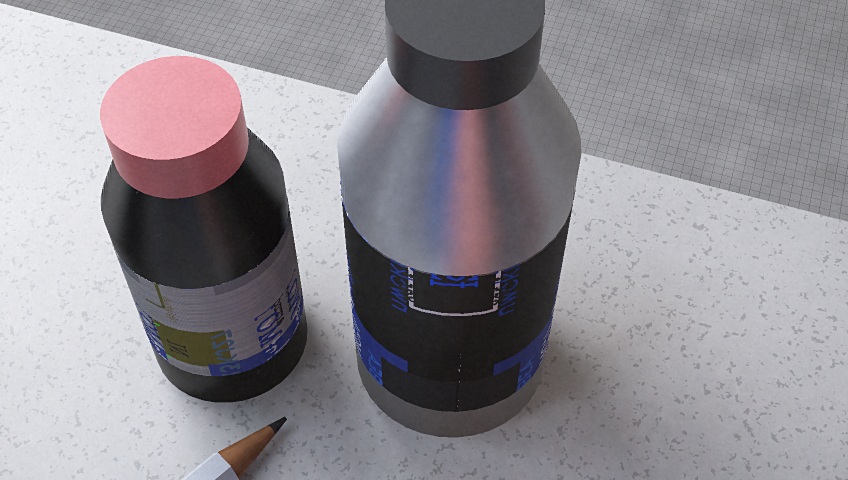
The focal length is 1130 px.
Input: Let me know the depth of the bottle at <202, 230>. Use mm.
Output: 249 mm.
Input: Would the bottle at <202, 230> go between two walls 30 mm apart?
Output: Nope.
